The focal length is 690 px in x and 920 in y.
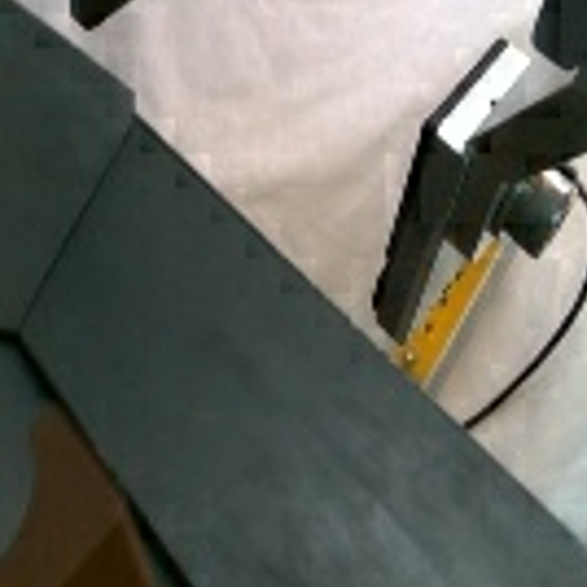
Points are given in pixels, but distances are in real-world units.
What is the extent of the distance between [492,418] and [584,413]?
66mm

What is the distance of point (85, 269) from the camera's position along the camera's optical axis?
0.53 meters

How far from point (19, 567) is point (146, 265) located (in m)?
0.42

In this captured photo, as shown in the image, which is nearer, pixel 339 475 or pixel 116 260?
pixel 339 475

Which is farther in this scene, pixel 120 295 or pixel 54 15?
pixel 54 15

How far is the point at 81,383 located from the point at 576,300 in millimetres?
388

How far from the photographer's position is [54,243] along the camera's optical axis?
1.762 ft

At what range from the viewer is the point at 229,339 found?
0.51m

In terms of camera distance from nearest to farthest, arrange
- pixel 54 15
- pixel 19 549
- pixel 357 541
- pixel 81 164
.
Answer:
pixel 19 549, pixel 357 541, pixel 81 164, pixel 54 15

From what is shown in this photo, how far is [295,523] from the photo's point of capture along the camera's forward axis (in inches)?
17.25

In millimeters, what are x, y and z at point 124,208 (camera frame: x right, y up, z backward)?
(-146, 55, -578)

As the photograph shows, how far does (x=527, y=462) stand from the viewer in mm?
568

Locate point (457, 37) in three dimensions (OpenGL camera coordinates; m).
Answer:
(0.144, 0.172, -0.630)

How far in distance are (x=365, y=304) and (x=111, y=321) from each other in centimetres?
22.6

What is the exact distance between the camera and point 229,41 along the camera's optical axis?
2.361ft

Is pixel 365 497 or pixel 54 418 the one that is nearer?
pixel 54 418

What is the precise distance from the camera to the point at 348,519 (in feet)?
1.46

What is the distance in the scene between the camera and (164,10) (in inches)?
29.86

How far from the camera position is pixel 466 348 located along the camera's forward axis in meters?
0.60

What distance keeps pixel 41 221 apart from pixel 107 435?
0.15 meters

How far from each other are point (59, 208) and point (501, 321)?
1.222 ft

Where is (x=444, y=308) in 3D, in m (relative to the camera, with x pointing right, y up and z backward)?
(0.119, -0.009, -0.573)

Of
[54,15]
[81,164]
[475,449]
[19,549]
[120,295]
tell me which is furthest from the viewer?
[54,15]
